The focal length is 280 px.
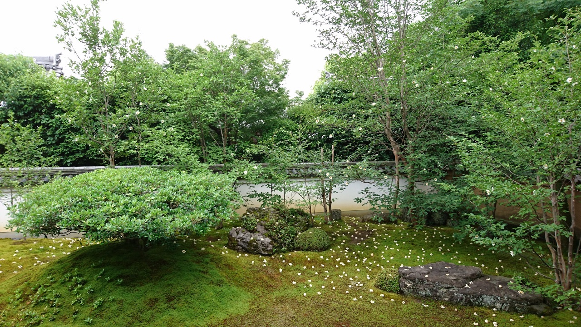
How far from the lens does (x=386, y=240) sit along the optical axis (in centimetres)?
609

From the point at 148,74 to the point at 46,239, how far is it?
434cm

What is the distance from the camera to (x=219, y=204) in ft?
14.0

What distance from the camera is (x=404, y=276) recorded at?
415cm

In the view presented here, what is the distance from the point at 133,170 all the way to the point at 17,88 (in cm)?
552

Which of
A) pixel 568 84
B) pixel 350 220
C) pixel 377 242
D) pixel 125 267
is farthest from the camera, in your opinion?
pixel 350 220

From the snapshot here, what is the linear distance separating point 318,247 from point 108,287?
3.51m

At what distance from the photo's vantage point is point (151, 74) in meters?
6.48

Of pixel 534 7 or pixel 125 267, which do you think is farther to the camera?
pixel 534 7

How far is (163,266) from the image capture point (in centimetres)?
421

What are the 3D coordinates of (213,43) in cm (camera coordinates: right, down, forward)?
(-185, -287, 678)

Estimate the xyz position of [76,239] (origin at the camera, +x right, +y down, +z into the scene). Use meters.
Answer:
(-4.73, 1.68, 6.26)

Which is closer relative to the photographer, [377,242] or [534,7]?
[377,242]

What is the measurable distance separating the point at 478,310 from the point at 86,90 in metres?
7.83

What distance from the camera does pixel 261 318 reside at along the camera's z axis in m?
3.54

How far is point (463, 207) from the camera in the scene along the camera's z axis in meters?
7.15

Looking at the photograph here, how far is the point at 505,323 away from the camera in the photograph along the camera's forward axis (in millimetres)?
3371

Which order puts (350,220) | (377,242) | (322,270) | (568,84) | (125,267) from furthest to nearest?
1. (350,220)
2. (377,242)
3. (322,270)
4. (125,267)
5. (568,84)

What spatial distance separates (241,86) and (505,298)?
7601 mm

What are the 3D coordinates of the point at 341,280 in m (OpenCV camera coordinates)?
(0.82, 1.89, 4.58)

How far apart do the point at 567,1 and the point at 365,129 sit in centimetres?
716

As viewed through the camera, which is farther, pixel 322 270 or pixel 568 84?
pixel 322 270

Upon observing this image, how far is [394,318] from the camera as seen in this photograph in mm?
3547
